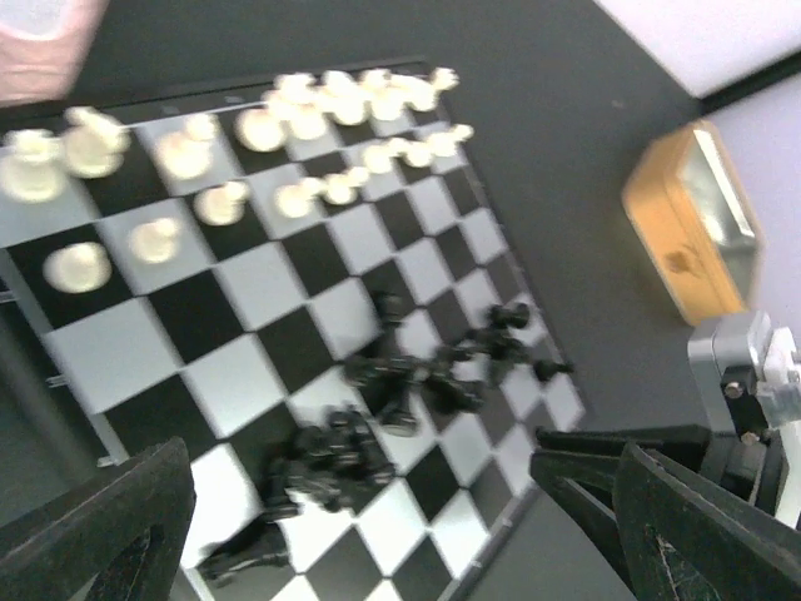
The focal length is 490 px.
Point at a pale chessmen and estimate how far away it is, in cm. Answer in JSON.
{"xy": [95, 140], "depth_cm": 16.5}
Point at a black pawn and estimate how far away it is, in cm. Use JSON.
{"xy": [546, 368], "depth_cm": 32.5}
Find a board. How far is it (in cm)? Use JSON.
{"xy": [215, 347], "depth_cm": 19.7}
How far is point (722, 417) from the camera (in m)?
0.180
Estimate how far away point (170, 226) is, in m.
0.175
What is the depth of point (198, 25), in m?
0.243
